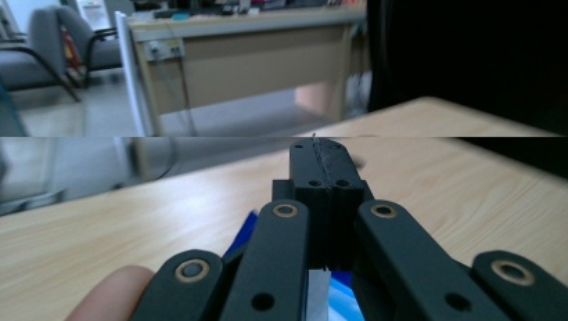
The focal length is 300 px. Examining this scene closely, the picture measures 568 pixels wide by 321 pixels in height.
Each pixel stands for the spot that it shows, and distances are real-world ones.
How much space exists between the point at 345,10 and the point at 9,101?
1764 millimetres

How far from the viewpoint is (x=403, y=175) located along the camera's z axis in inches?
15.40

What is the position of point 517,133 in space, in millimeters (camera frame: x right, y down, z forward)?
(378, -44, 481)

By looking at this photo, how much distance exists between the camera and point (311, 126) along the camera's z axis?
2.020 metres

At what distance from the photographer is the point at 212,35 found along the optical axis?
141.2 centimetres

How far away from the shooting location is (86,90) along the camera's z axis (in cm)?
283.5

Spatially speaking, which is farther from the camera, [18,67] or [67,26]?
[67,26]

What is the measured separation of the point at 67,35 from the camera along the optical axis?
2.822m

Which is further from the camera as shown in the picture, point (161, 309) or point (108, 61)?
point (108, 61)

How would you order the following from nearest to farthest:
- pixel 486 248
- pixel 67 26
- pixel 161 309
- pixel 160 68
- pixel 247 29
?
pixel 161 309 < pixel 486 248 < pixel 160 68 < pixel 247 29 < pixel 67 26

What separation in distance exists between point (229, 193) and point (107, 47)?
3277mm

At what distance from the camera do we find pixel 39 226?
0.323 m

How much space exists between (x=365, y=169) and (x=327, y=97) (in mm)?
1731

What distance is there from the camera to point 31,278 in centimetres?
26.5

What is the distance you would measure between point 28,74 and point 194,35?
72.81 inches

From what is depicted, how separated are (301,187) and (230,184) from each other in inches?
12.04

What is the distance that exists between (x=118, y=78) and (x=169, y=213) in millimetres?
3432

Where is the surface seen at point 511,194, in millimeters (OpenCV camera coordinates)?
(268, 40, 349)

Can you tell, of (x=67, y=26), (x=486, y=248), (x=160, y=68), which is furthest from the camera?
(x=67, y=26)

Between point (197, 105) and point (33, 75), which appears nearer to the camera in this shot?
point (197, 105)

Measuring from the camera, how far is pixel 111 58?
2996 millimetres

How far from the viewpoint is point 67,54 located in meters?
3.079

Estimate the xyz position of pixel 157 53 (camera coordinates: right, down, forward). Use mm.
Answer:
(-561, -476, 1327)
